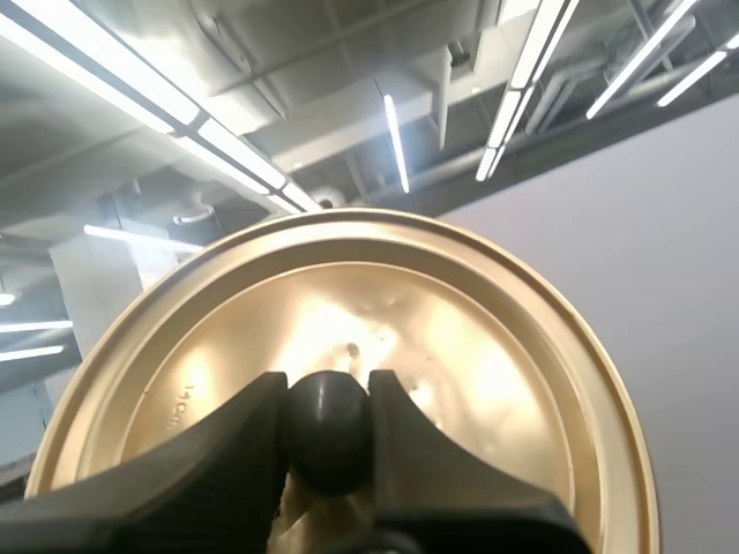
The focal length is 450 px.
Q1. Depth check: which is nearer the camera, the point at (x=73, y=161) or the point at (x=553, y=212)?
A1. Pretty sure it's the point at (x=553, y=212).

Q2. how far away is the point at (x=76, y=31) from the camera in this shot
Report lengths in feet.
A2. The depth is 4.4 feet.

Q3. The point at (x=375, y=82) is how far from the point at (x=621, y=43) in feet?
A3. Just about 7.0 feet.

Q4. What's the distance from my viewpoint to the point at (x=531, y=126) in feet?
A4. Roughly 13.0 feet from the viewpoint.

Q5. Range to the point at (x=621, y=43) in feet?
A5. Looks like 11.0 feet.

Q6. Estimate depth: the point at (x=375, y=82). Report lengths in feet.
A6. Roughly 8.3 feet from the viewpoint.

